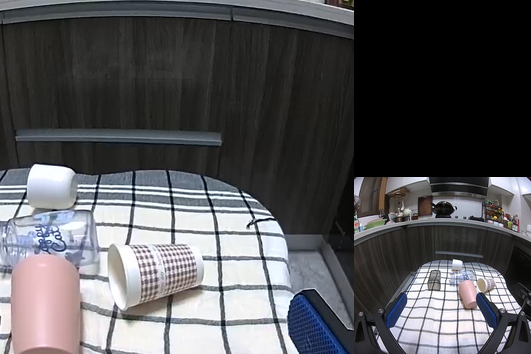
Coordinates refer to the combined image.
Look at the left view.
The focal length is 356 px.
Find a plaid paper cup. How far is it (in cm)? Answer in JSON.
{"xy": [155, 276], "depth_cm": 35.9}
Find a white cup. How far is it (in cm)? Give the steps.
Location: (53, 186)
Endpoints: (27, 186), (77, 188)
Size in pixels = sqrt((77 - 27)**2 + (188 - 186)**2) = 50 px
True size ~ 7.6 cm
Depth = focal length * true size / size in pixels = 356 * 7.6 / 50 = 54.1 cm
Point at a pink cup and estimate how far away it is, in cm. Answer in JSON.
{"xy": [45, 321], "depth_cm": 29.3}
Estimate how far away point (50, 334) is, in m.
0.283
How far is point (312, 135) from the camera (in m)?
0.932
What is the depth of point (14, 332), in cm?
29.3
